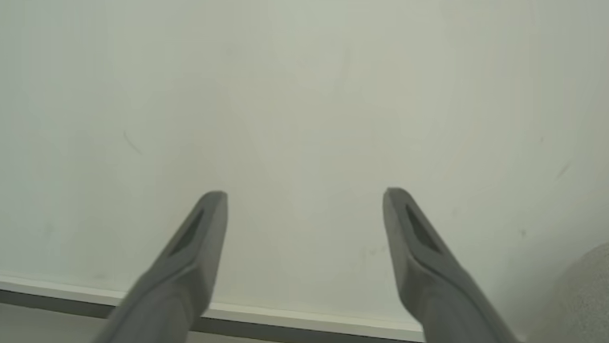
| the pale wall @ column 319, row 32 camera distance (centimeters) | 45.2 |
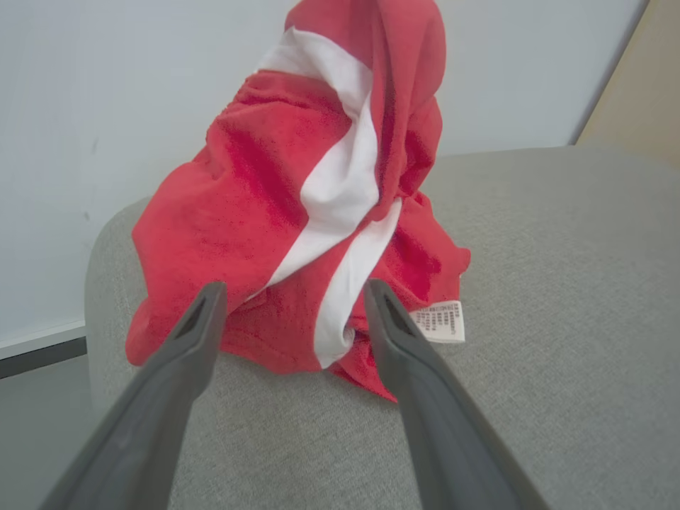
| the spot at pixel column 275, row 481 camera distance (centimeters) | 13.2 |
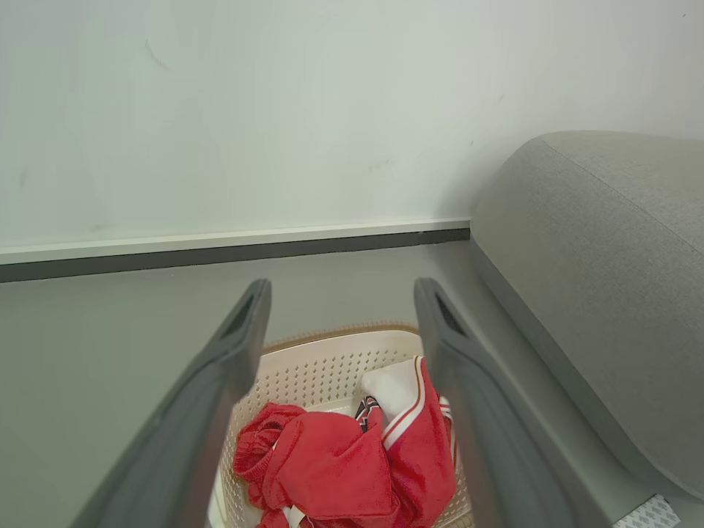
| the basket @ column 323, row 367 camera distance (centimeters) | 46.8 |
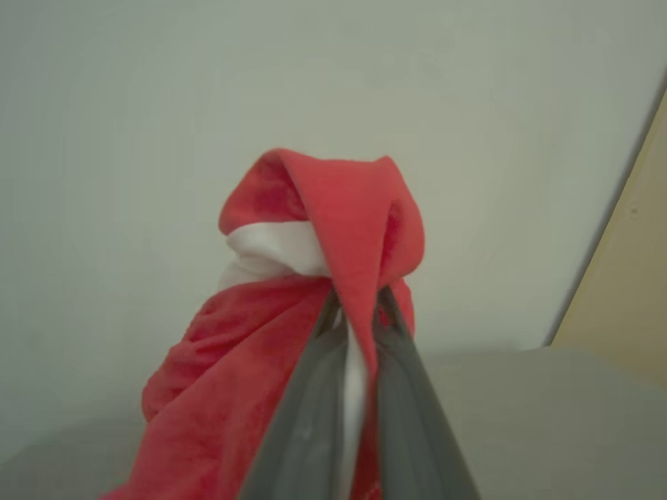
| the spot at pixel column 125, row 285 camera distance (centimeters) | 38.3 |
